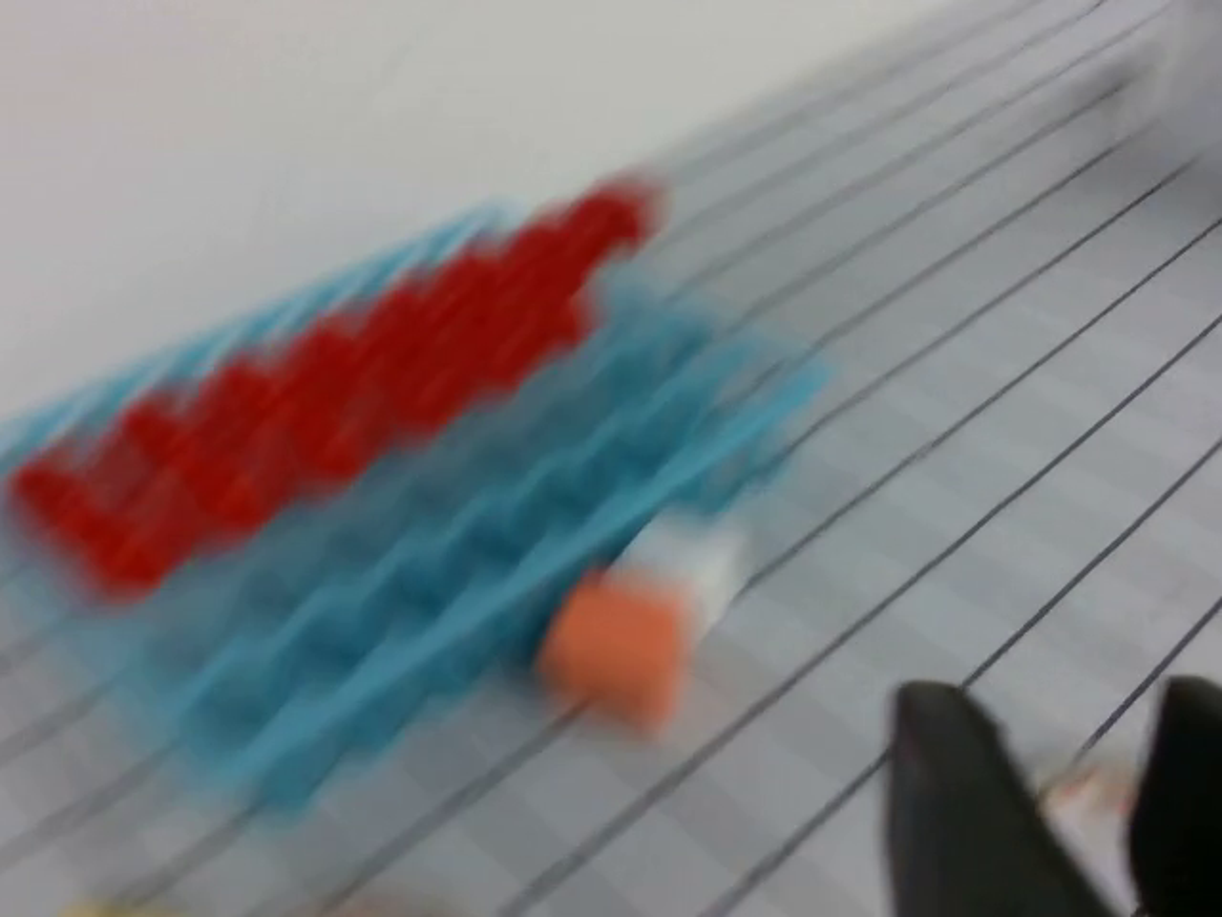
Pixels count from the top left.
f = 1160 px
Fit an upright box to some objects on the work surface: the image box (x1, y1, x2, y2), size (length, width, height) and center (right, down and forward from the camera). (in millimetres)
- orange block: [537, 571, 691, 734]; [46, 42, 38]; [5, 68, 387] mm
- white block: [613, 512, 748, 638]; [64, 34, 30]; [36, 36, 431] mm

